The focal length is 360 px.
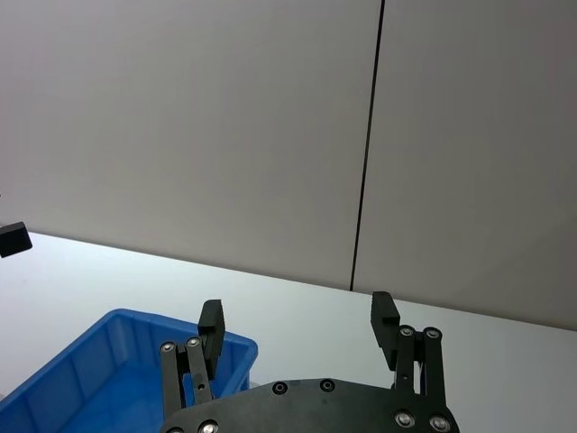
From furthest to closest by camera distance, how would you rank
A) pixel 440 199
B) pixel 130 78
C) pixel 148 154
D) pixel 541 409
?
pixel 148 154, pixel 130 78, pixel 440 199, pixel 541 409

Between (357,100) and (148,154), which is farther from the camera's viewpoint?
(148,154)

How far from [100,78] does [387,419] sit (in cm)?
62.8

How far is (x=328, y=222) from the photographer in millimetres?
543

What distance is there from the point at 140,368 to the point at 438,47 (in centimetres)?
51.2

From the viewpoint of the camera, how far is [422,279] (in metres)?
0.53

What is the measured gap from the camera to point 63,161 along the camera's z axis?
0.64 meters

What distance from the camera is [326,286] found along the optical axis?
585 millimetres

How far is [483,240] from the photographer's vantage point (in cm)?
48.4

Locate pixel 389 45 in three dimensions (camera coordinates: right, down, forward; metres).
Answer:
(0.125, -0.210, 0.432)

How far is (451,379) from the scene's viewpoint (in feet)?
1.34

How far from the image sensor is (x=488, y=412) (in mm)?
369

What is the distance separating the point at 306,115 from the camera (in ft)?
1.62

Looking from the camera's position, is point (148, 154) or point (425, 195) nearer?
point (425, 195)

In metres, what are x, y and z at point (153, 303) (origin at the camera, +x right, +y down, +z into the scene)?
(-0.198, 0.129, 0.527)

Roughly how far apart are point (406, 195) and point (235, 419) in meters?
0.44

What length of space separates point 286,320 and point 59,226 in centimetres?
51.7

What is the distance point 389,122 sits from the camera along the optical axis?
0.47 meters

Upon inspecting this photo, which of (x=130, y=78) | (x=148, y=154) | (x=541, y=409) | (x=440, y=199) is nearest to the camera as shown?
(x=541, y=409)

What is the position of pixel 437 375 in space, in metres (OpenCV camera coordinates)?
(0.057, 0.060, 0.133)

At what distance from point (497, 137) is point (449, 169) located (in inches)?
2.55

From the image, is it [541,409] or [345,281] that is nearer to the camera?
[541,409]

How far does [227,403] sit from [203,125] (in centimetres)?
48.9
